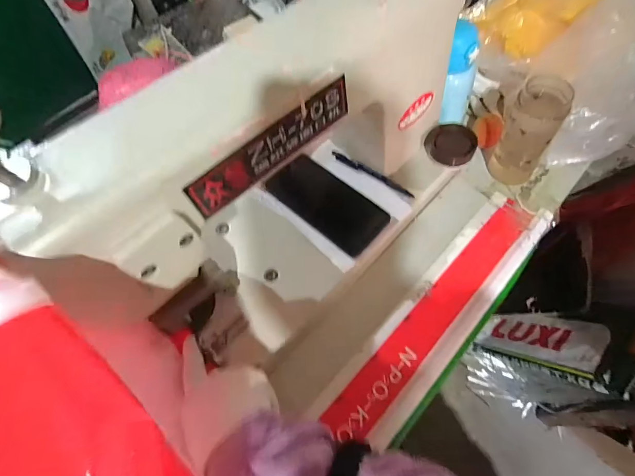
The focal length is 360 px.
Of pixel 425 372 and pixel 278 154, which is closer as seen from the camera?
pixel 278 154

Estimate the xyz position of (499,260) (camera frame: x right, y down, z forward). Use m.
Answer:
(0.249, 0.030, 0.471)

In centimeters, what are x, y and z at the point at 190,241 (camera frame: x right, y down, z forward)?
(-9.7, 0.2, 29.6)

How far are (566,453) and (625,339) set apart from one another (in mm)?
373

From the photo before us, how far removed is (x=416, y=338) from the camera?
1.460 feet

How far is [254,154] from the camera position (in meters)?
0.297

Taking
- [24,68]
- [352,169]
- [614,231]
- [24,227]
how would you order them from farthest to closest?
[24,68], [614,231], [352,169], [24,227]

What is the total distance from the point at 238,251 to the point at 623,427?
814mm

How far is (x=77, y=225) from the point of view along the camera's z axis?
0.238m

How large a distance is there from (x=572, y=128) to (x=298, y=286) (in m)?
0.423

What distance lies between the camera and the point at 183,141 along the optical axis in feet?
0.839

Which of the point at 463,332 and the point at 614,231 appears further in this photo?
the point at 614,231

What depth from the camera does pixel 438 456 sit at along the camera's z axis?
3.329 feet

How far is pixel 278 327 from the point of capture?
0.429 m

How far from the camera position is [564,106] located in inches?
16.09

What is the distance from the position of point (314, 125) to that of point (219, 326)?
9.98 inches

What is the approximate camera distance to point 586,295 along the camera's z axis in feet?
2.624

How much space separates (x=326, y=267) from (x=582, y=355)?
2.158 ft

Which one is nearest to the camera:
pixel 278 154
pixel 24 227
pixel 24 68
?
pixel 24 227

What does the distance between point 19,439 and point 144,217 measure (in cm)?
13.0

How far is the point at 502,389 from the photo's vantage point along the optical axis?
3.274 feet

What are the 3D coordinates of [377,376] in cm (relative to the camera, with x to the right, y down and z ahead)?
(7.4, 16.4, 43.5)

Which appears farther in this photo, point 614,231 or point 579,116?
point 614,231
